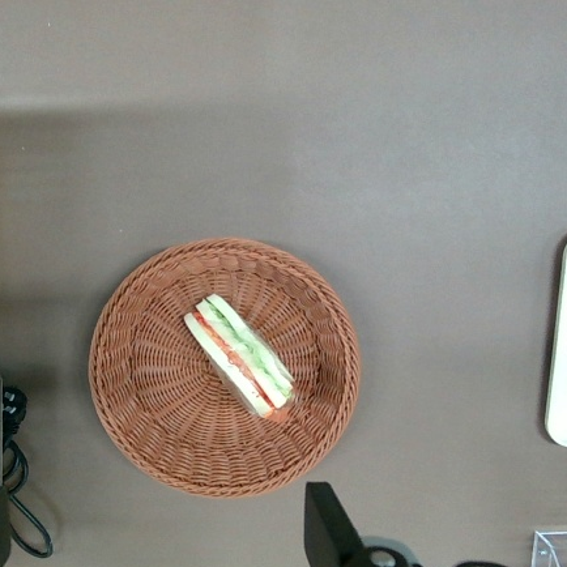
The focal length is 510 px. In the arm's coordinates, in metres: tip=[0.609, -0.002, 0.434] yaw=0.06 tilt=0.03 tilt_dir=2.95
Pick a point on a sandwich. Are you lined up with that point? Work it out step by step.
Sandwich: at (238, 356)
Where the gripper would land: (221, 313)
Error right in the image ≈ 0.018 m
Error up in the image ≈ -0.037 m
Image right, in the arm's axes = (cos(yaw), sin(yaw)) = (cos(0.06), sin(0.06)) = (0.998, 0.060)
Image up, in the arm's axes = (-sin(yaw), cos(yaw)) = (-0.060, 0.998)
Move = error right * image right + error up * image up = 0.018 * (0.998, 0.060) + (-0.037) * (-0.060, 0.998) = (0.020, -0.036) m
Target = tip + move = (0.609, -0.002) + (0.020, -0.036) = (0.629, -0.038) m
Length of the move = sqrt(0.020^2 + (-0.036)^2) = 0.041 m
Lined up (within 0.02 m)? 0.041 >= 0.02, so no
